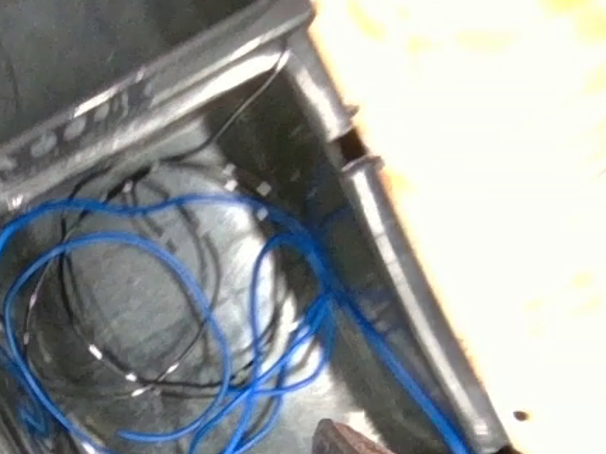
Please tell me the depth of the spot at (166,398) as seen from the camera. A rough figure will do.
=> 30 cm
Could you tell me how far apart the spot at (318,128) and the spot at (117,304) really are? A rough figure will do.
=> 10 cm
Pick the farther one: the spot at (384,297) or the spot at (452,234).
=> the spot at (452,234)
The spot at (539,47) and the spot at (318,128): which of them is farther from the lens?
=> the spot at (539,47)
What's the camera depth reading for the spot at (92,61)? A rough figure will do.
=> 29 cm
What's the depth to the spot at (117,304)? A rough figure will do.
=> 30 cm
